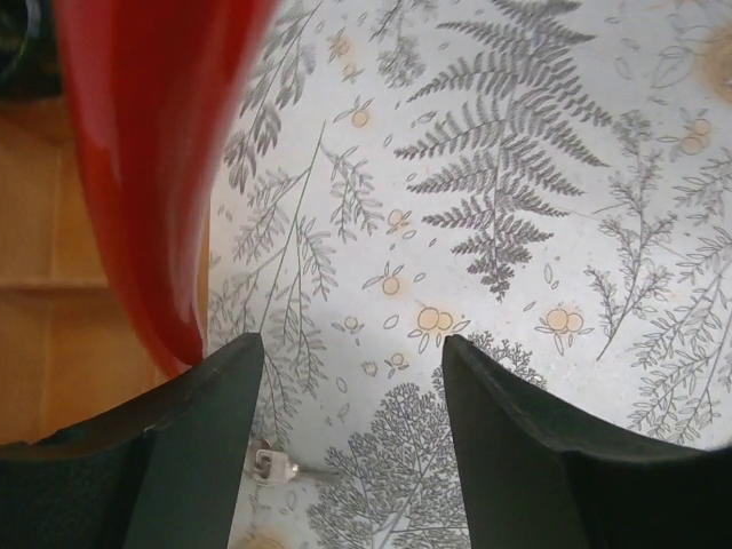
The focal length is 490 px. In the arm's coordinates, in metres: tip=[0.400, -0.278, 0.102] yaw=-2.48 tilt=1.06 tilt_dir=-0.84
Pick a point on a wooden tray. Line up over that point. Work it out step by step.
Wooden tray: pixel (8, 351)
Spot straight below the gripper: (377, 352)
Gap right in the picture ≈ -0.173 m
Gap up in the picture ≈ -0.001 m
Picture right, in the arm's axes = (cos(yaw), sin(yaw)) = (cos(-2.48), sin(-2.48)) = (-0.789, -0.614)
Picture up, in the arm's axes = (-sin(yaw), cos(yaw)) = (0.614, -0.789)
Move = gap right × picture right + gap up × picture up = -0.173 × (-0.789, -0.614) + (-0.001) × (0.614, -0.789) = (0.136, 0.107) m
Target = tip + move = (0.400, -0.278) + (0.136, 0.107) = (0.536, -0.171) m
Length of the move = √(0.136² + 0.107²) = 0.173 m
Already lined up (within 0.02 m)? 0.173 ≥ 0.02, so no
